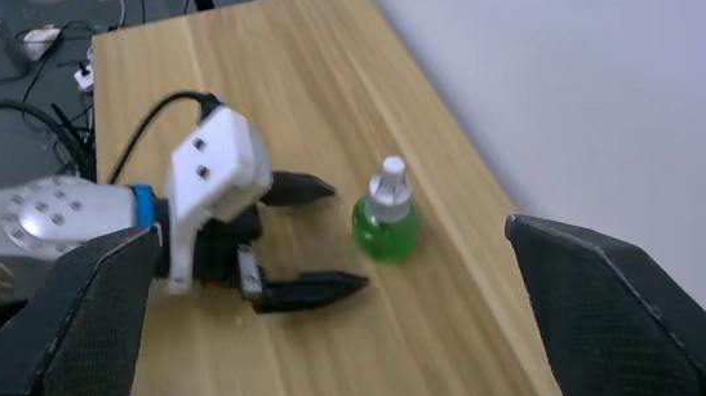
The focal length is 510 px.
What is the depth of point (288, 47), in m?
0.499
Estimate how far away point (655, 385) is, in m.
0.064
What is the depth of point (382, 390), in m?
0.294
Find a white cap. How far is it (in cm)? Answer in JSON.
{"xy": [389, 190], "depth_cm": 31.4}
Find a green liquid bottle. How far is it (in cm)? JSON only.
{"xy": [386, 216], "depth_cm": 32.6}
